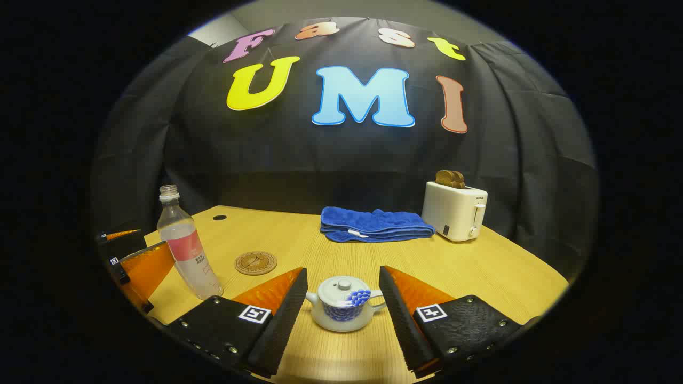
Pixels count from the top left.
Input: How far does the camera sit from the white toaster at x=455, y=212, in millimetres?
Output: 396mm
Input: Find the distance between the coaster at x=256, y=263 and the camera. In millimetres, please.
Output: 289mm
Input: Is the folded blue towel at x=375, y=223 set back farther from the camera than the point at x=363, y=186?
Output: no
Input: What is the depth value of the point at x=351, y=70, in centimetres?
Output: 51.4cm
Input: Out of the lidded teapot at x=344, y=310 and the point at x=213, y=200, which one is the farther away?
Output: the point at x=213, y=200
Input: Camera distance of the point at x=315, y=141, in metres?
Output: 0.587m
